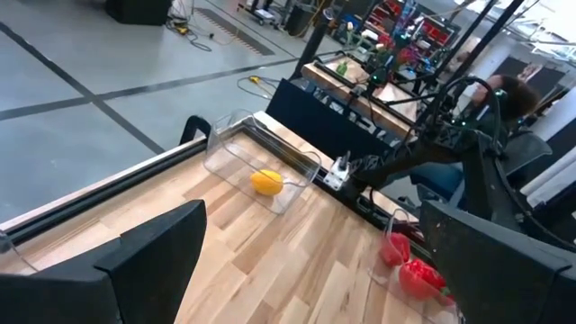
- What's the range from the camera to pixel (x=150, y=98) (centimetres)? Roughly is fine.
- 234 cm
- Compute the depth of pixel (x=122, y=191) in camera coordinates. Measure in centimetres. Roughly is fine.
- 54 cm
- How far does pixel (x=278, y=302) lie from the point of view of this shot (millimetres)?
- 511 mm
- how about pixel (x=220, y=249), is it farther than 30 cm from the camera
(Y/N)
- Y
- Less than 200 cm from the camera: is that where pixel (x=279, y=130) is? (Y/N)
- Y
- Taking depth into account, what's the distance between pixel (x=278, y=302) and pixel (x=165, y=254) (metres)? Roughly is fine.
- 0.49 m
